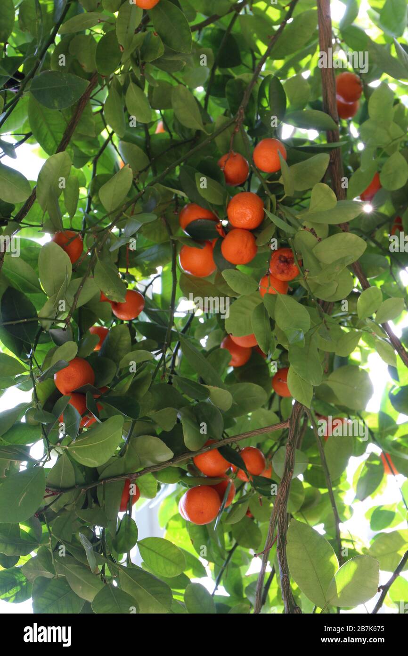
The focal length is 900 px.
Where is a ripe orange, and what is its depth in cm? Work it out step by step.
Location: (74, 376)
Endpoints: (55, 386), (91, 366)
Apparent size = √((91 − 55)² + (386 − 366)²) = 41 px
Physical size ≈ 3.8 cm
Distance = focal length × physical size ÷ apparent size = 900 × 3.8 ÷ 41 = 83.4 cm
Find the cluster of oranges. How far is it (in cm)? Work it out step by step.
Location: (216, 493)
Endpoints: (181, 516), (258, 449)
Apparent size = √((258 − 181)² + (516 − 449)²) = 102 px
Physical size ≈ 10.5 cm
Distance = focal length × physical size ÷ apparent size = 900 × 10.5 ÷ 102 = 92.6 cm
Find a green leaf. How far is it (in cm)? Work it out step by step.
Location: (310, 561)
Endpoints: (295, 519), (323, 607)
Apparent size = √((323 − 295)² + (607 − 519)²) = 92 px
Physical size ≈ 7.8 cm
Distance = focal length × physical size ÷ apparent size = 900 × 7.8 ÷ 92 = 76.3 cm
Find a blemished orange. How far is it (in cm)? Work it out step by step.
Location: (199, 504)
Endpoints: (181, 514), (218, 495)
Apparent size = √((218 − 181)² + (514 − 495)²) = 42 px
Physical size ≈ 4.3 cm
Distance = focal length × physical size ÷ apparent size = 900 × 4.3 ÷ 42 = 92.1 cm
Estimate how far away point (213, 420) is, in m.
0.891
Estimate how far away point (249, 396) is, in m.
0.953
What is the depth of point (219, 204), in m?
0.932
